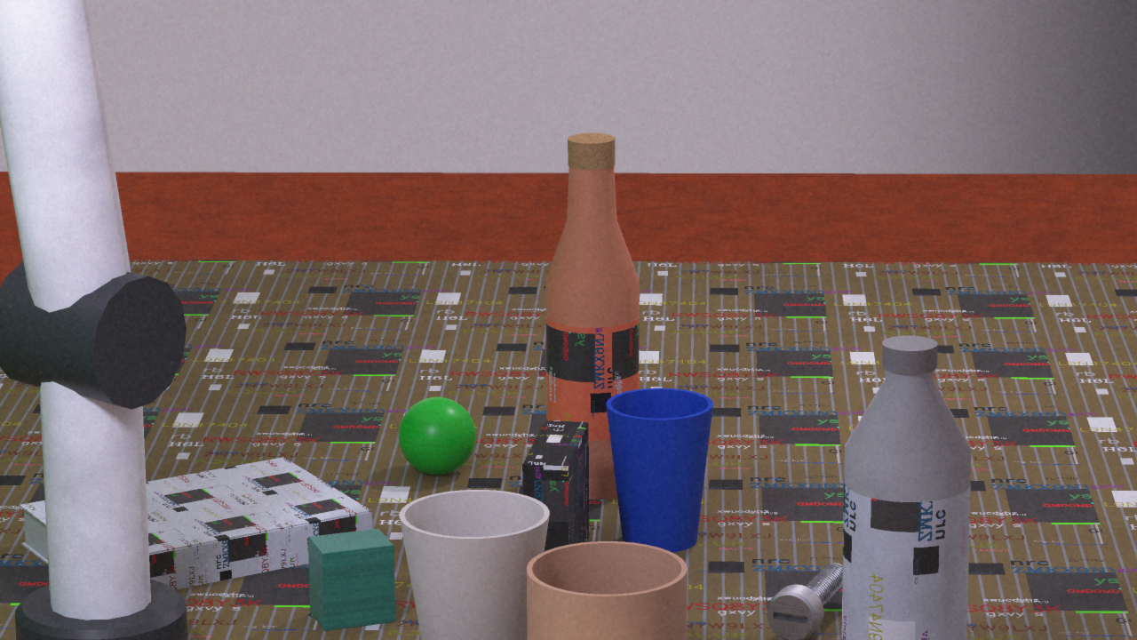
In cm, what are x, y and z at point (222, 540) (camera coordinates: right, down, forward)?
(-20.8, 13.2, 211.5)

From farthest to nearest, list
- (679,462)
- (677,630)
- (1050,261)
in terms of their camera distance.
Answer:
(1050,261) → (679,462) → (677,630)

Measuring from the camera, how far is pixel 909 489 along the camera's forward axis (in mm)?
1888

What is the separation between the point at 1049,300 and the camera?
106.65 inches

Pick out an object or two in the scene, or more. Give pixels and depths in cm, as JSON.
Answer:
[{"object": "mug", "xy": [607, 593], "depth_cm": 194.1}, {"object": "bottle", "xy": [906, 508], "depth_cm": 189.1}]

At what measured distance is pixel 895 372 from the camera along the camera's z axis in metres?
1.893

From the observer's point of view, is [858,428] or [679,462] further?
[679,462]

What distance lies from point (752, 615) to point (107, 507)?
38.6 centimetres

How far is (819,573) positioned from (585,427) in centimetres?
18.8

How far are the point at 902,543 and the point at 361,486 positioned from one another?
1.650ft

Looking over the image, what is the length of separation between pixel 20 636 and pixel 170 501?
0.231 meters

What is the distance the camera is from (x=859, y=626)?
1923 mm

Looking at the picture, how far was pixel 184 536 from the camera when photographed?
2119mm

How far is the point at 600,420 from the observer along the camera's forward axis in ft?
7.366

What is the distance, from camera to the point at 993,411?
2.436m

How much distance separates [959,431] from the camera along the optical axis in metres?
1.908

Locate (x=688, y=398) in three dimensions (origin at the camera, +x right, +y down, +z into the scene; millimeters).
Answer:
(75, 49, 2181)

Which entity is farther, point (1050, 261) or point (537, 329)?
point (1050, 261)
